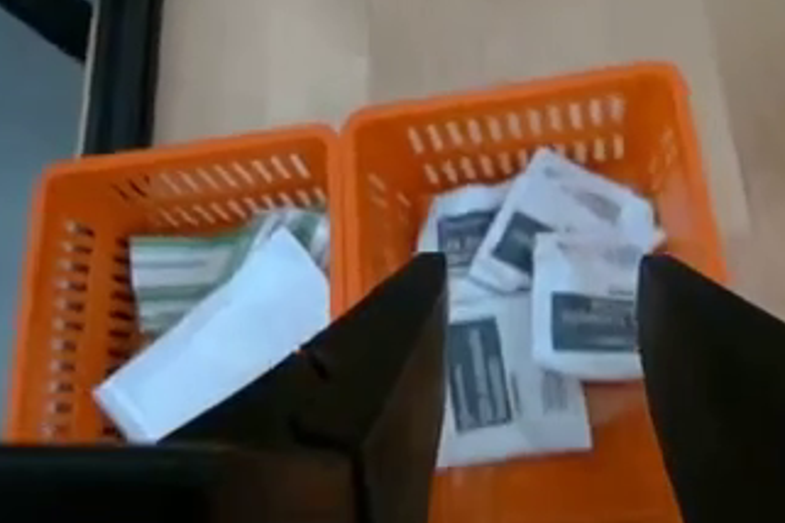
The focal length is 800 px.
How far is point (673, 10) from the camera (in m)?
0.32
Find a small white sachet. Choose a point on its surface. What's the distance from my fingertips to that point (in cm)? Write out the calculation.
Where the fingertips would meet: at (547, 291), depth: about 11.0 cm
Small white sachet: at (512, 404), depth: about 26.6 cm
Ahead = object depth - fingertip depth = 26.6 - 11.0 = 15.6 cm
Right of the fingertips: about 0.3 cm
Down from the fingertips: about 6.6 cm
Total distance = sqrt(ahead^2 + right^2 + down^2) = sqrt(15.6^2 + 0.3^2 + 6.6^2) = 16.9 cm
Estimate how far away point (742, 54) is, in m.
0.31
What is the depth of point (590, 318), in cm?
26.3
